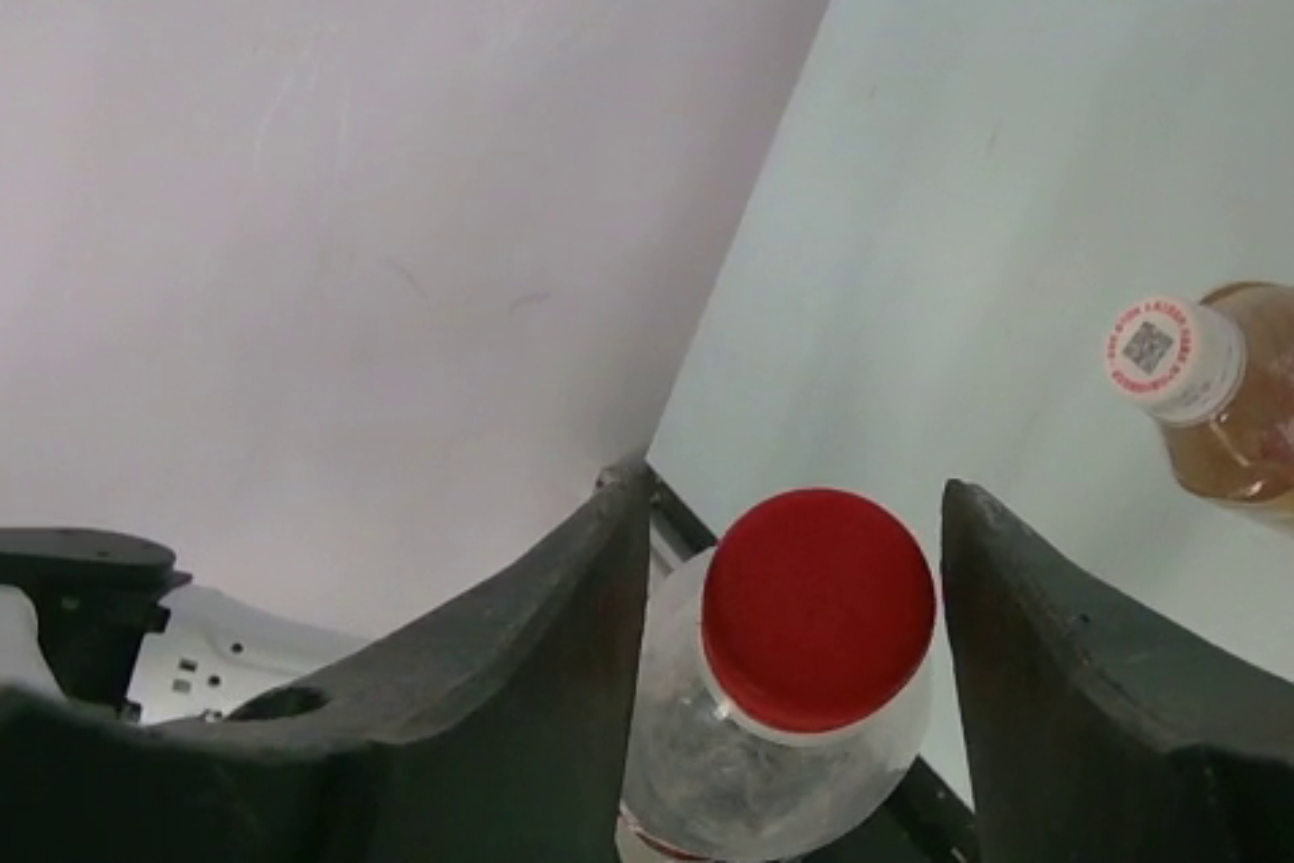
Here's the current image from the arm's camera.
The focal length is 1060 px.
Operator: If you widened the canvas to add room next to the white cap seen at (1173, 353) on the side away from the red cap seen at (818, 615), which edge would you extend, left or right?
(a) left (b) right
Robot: (b) right
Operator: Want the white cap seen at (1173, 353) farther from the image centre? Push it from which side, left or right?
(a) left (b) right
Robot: (a) left
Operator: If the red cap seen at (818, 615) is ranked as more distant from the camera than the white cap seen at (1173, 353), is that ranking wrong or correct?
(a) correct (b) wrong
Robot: (b) wrong
